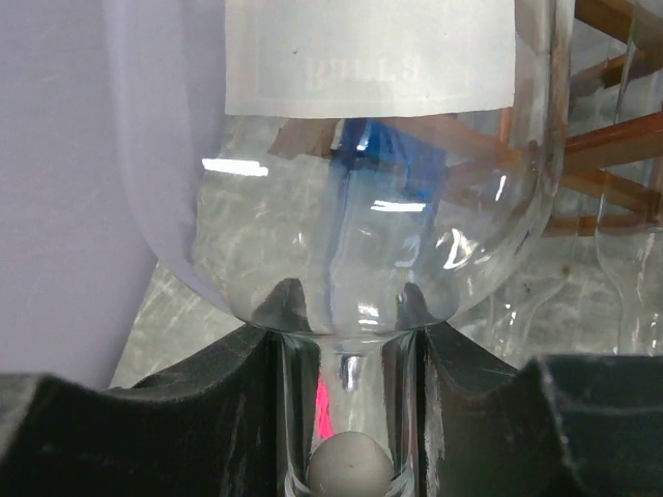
- What's the depth to the surface at <633, 262>?
(A) 699 millimeters (B) 147 millimeters (C) 320 millimeters
- (C) 320 millimeters
- Distance from camera: which is greater, the surface at <132, 258> or the surface at <524, 280>?
(A) the surface at <524, 280> (B) the surface at <132, 258>
- (B) the surface at <132, 258>
- Check: the surface at <74, 151> nearer than 400 millimeters to camera?
(A) Yes (B) No
- (B) No
- In this picture, how far from the camera is the surface at <321, 461>?
(A) 142 millimeters (B) 98 millimeters (C) 300 millimeters (D) 206 millimeters
- (B) 98 millimeters
